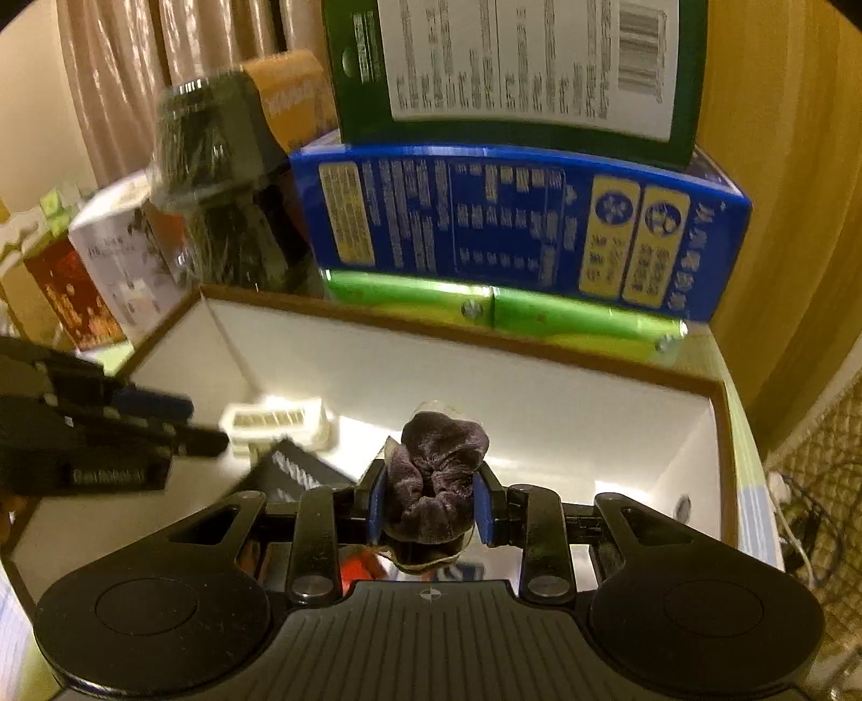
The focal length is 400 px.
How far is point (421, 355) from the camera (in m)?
0.220
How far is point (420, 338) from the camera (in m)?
0.211
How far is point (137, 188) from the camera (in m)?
0.270
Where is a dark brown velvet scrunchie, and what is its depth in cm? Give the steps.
Pixel: (438, 456)
Opposite edges: (419, 543), (446, 415)
Size in pixels = √((446 − 419)² + (543 − 415)²) = 131 px
Actual size ≈ 4.4 cm
Distance from the camera = focal length × actual size ÷ size in pixels = 400 × 4.4 ÷ 131 = 13.4 cm
